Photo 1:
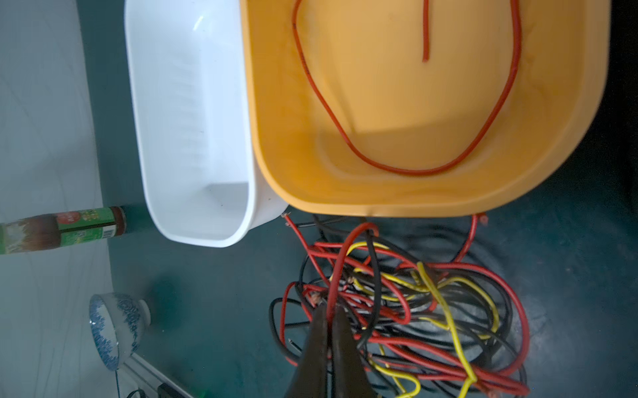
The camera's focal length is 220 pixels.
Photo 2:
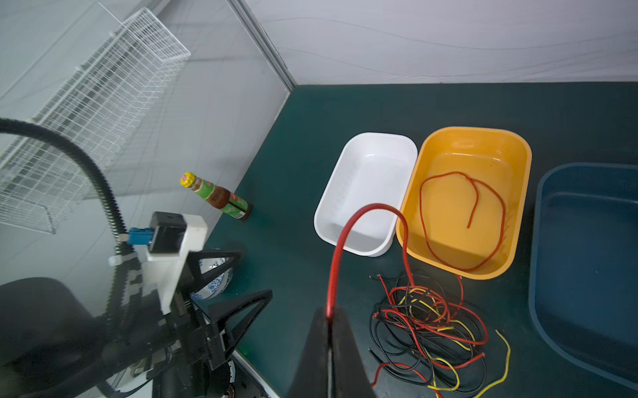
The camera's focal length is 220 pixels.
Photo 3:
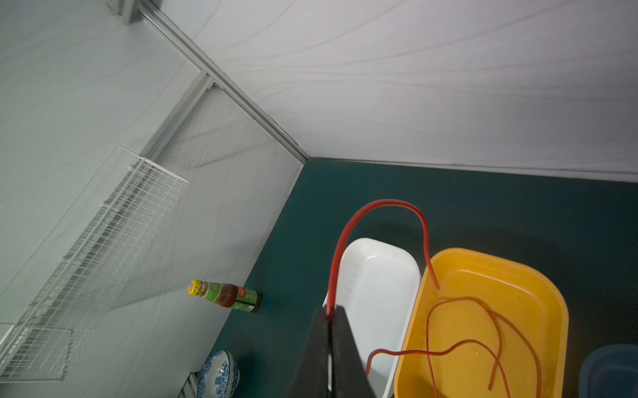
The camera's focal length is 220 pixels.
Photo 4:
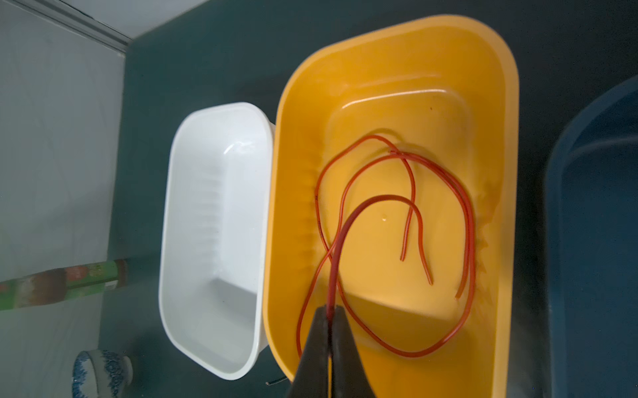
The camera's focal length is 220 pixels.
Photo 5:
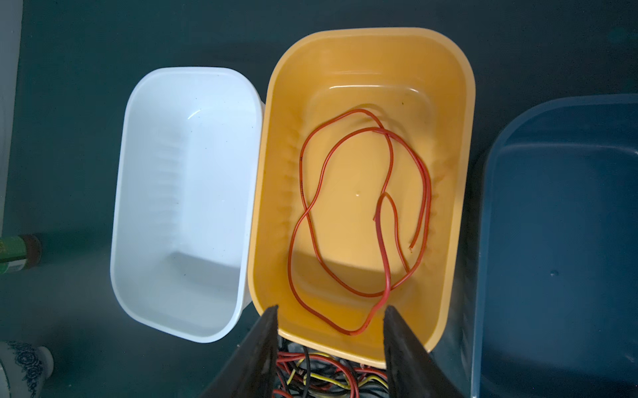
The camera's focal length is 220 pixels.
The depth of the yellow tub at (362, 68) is 21.5 cm.
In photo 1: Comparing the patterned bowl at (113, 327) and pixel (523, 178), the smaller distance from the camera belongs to pixel (523, 178).
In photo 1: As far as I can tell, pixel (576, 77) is 7.8 cm from the camera.
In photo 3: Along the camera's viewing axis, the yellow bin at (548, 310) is 29.7 cm out.
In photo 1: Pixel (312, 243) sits 21.4 cm from the camera.
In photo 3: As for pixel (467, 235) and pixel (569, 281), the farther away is pixel (467, 235).
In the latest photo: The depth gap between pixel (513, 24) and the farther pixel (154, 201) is 6.0 cm.
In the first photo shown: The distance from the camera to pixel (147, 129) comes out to 23.3 cm.
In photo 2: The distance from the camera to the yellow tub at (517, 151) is 37.4 cm.
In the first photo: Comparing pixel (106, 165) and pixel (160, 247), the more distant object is pixel (106, 165).
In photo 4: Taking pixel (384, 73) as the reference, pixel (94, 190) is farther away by 31.7 cm.
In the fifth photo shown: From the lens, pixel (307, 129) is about 24.8 cm away.
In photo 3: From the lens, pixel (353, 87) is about 44.1 cm away.
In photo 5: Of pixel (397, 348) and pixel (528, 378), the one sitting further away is pixel (528, 378).
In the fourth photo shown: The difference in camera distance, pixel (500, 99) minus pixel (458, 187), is -5.3 cm.
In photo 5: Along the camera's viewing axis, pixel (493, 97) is 21.2 cm out.
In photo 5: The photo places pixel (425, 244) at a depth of 21.3 cm.
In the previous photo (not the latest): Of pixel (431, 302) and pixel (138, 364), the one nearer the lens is pixel (431, 302).
